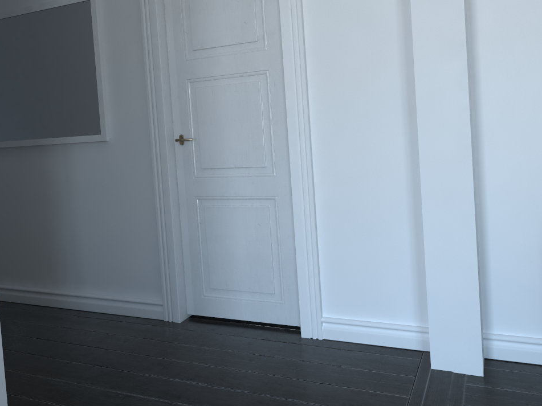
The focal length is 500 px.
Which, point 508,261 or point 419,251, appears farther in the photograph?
point 419,251

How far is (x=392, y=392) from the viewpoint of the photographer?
7.42 feet

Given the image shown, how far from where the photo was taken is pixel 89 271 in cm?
348

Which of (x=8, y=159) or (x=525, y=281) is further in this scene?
(x=8, y=159)

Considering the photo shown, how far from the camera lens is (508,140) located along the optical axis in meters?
2.29

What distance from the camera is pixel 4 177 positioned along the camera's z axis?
12.1ft

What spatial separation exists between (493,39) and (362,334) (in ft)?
5.27

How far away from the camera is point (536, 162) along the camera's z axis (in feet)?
7.42

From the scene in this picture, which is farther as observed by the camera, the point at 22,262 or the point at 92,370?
the point at 22,262

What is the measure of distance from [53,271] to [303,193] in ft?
6.59

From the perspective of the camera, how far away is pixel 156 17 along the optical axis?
291 cm

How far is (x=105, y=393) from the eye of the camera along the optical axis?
7.94 feet

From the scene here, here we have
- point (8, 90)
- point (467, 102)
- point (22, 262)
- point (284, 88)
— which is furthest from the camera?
point (22, 262)

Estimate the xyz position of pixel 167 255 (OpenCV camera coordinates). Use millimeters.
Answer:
(-642, 323, 3161)

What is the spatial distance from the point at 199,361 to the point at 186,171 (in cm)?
110

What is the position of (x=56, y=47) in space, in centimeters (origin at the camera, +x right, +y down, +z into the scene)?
(-144, -104, 328)

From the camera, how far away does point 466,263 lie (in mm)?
2273

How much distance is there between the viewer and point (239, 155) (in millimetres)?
2928

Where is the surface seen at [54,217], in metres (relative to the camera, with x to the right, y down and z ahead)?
(-1.51, 0.10, 3.54)

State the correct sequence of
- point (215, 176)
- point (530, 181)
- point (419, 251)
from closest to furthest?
1. point (530, 181)
2. point (419, 251)
3. point (215, 176)

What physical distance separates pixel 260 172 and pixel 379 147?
2.37 feet

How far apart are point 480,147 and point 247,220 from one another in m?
1.34

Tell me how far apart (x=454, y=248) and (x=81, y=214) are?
241 cm
